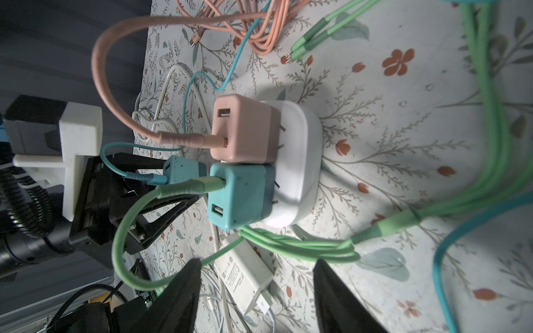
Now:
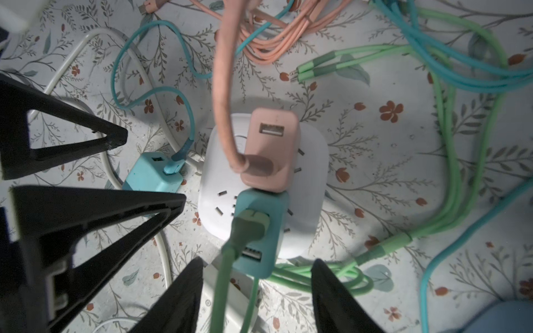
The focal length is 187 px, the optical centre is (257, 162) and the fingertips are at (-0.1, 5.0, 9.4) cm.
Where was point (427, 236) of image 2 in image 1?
[454, 216]
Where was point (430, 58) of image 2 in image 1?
out of view
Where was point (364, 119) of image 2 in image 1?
[364, 80]
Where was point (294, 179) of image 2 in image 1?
[278, 155]
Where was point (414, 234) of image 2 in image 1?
[426, 210]
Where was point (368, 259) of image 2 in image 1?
[366, 237]
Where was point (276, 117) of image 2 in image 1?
[225, 102]
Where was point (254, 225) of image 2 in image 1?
[195, 182]
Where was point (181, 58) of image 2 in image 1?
[215, 70]
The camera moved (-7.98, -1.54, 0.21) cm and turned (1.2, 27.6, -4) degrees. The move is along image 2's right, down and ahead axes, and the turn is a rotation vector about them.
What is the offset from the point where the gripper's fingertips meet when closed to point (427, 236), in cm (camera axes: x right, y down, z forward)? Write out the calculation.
Same point in image 1: (454, 216)
Lens distortion: small
With the camera's turn undone = (454, 216) rotated by (-1.2, -27.6, 4) degrees = (319, 212)
Parallax in x = 319 - 427 = -108 px
Pixels from centre = 319 - 257 = 62 px
Depth = (focal length · move right - pixels from centre · move ahead) / parallax = (187 · (-7.98) - 62 · 0.21) / (-108) = (-1492.26 - 13.02) / (-108) = -1505.28 / (-108) = 13.9 cm
Right of the camera ≈ 12.7 cm
Down from the camera ≈ 5.2 cm
From the fingertips = (right, down, depth) - fingertips = (12.7, 5.2, 13.9) - (-0.1, 5.0, 9.4) = (12.8, 0.2, 4.5) cm
Is that point where the fingertips would close? no
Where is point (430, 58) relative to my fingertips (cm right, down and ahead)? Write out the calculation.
Same point in image 1: out of view, so can't triangulate
Depth by eye ≈ 13.1 cm
Right of the camera ≈ 12.2 cm
Down from the camera ≈ -6.8 cm
From the fingertips = (right, down, depth) - fingertips = (12.2, -6.8, 13.1) - (-0.1, 5.0, 9.4) = (12.3, -11.8, 3.7) cm
Is that point where the fingertips would close? no
